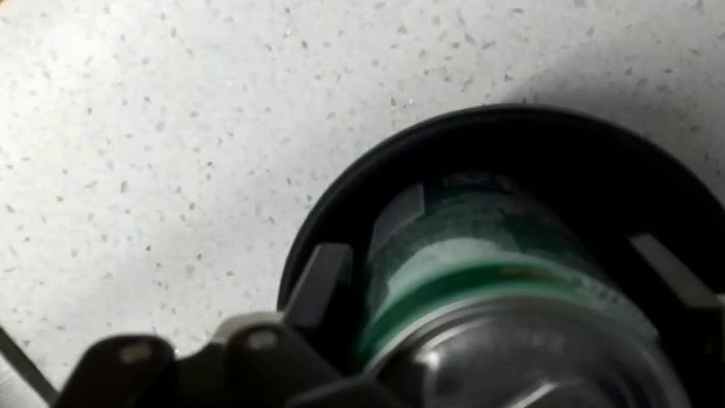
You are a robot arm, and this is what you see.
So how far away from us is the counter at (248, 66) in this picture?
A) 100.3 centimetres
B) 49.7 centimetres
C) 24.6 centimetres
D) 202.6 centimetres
C) 24.6 centimetres
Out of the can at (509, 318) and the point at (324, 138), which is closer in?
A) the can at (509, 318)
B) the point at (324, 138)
A) the can at (509, 318)
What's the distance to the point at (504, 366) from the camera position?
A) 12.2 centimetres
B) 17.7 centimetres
A) 12.2 centimetres
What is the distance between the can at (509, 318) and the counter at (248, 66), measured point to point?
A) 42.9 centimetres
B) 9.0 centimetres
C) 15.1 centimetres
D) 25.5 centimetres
C) 15.1 centimetres
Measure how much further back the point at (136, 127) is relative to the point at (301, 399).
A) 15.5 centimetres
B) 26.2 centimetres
A) 15.5 centimetres
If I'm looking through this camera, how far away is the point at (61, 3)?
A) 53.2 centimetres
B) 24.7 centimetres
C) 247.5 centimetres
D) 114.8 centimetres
B) 24.7 centimetres
